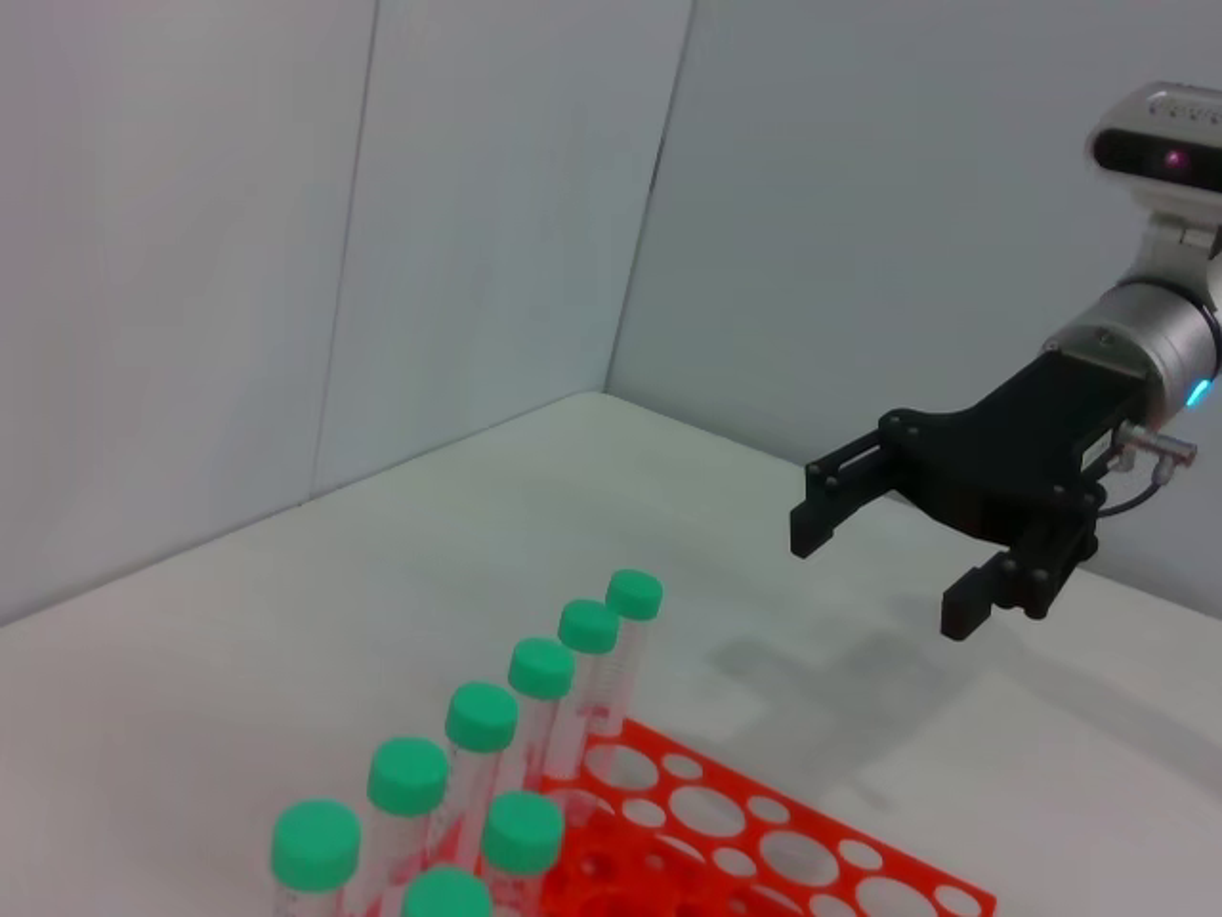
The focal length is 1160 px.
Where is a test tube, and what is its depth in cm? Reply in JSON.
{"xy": [316, 839], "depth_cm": 27.8}
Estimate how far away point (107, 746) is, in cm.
46.1
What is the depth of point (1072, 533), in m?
0.424
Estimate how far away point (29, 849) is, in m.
0.404
